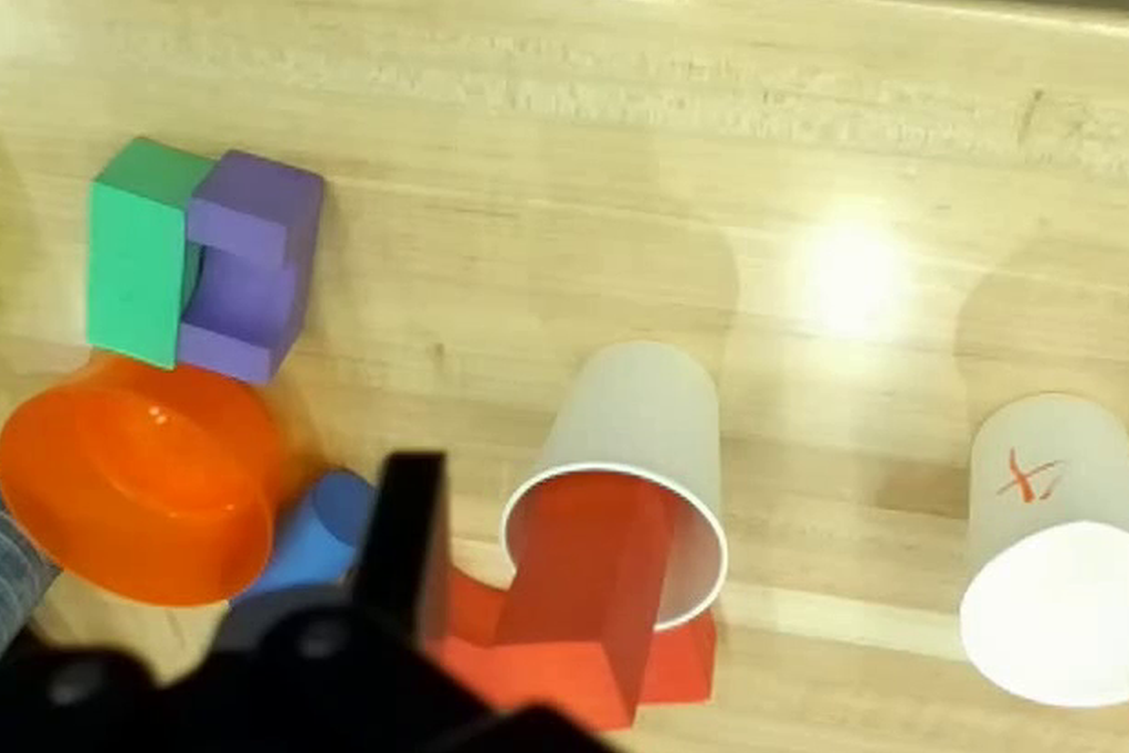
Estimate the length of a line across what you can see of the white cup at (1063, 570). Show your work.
Physical size ≈ 11.1 cm
Endpoints: (1035, 395), (1085, 705)
Apparent size = √((1085 − 1035)² + (705 − 395)²) = 314 px
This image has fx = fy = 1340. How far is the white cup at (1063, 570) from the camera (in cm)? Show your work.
Distance from the camera = focal length × physical size ÷ apparent size = 1340 × 11.1 ÷ 314 = 47.4 cm
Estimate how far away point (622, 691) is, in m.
0.40
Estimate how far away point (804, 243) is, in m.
0.48
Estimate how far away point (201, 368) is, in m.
0.55
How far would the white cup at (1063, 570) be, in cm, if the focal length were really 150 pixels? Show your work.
Distance from the camera = focal length × physical size ÷ apparent size = 150 × 11.1 ÷ 314 = 5.3 cm
